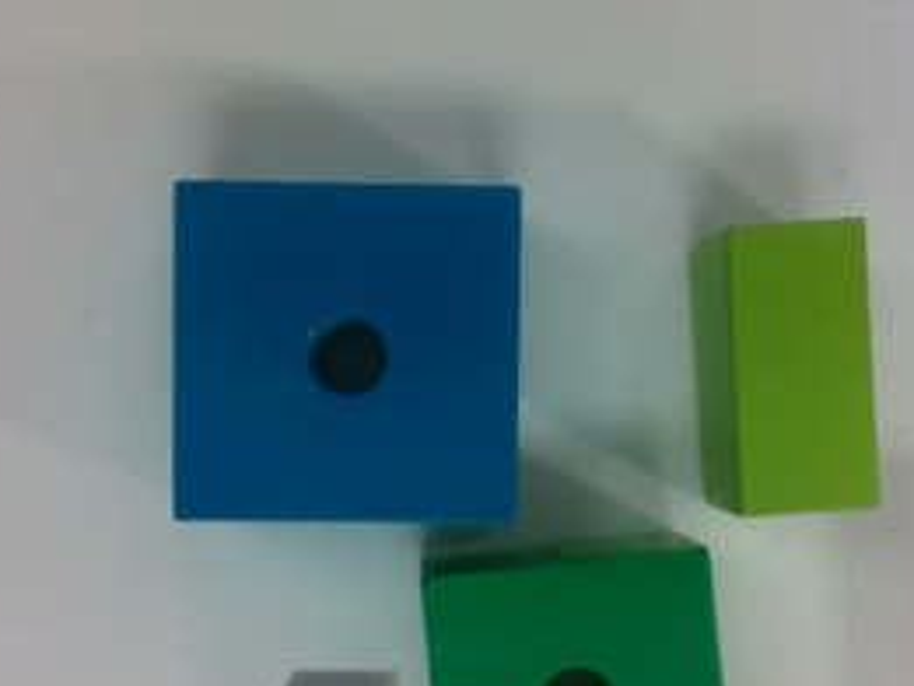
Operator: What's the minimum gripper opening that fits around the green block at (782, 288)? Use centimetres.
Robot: 3.7 centimetres.
